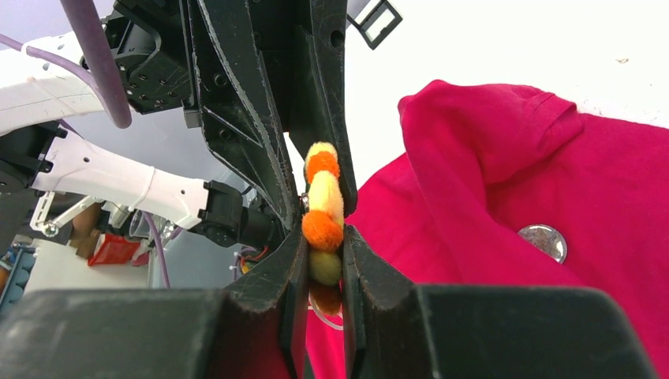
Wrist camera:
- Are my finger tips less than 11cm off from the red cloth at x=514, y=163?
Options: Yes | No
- No
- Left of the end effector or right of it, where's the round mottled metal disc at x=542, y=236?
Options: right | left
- right
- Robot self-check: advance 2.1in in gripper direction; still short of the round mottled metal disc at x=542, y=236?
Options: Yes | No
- Yes
